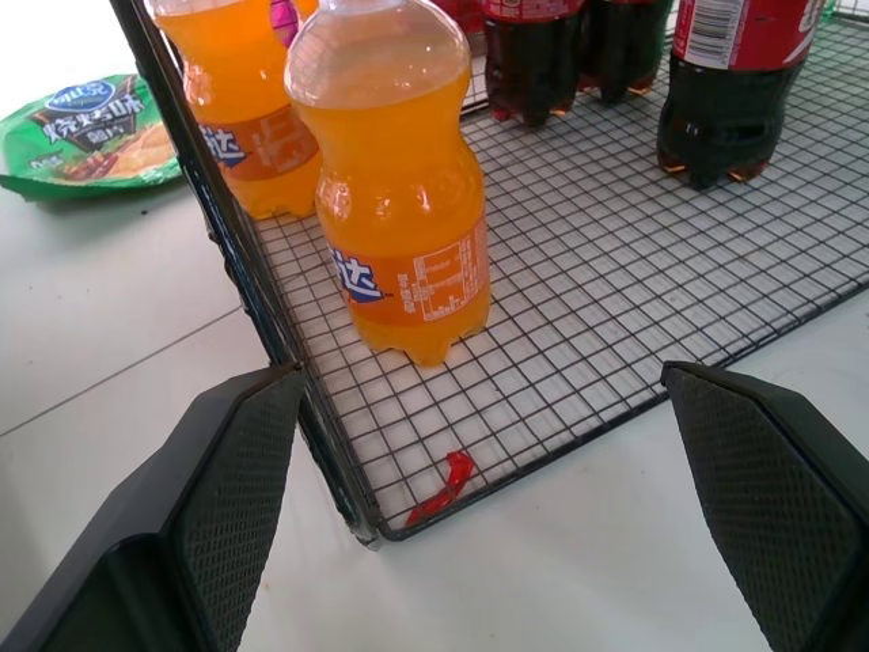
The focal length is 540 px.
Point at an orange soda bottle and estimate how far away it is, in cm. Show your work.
Location: (401, 204)
Edge pixels: (316, 190), (482, 172)
Span in pixels = √((482 − 316)² + (190 − 172)²) = 167 px
True span ≈ 5.9 cm
Depth = focal length × true span / span in pixels = 540 × 5.9 / 167 = 19.1 cm
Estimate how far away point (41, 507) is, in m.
0.211
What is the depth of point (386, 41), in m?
0.152
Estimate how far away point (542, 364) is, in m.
0.228
